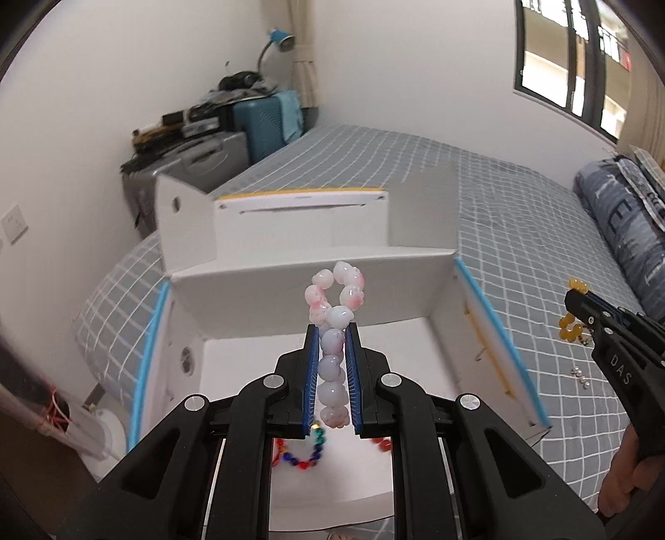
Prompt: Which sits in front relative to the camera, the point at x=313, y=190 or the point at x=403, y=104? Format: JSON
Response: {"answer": "point at x=313, y=190"}

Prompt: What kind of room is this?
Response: A bedroom with white walls.

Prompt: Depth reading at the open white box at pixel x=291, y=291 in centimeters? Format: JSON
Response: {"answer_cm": 28.0}

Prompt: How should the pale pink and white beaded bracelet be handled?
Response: Grip gently, without yanking the string.

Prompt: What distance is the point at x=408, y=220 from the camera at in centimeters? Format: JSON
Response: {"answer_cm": 41.6}

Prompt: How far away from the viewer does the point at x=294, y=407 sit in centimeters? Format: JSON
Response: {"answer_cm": 6.7}

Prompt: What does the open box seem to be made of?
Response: It seems to be made of cardboard.

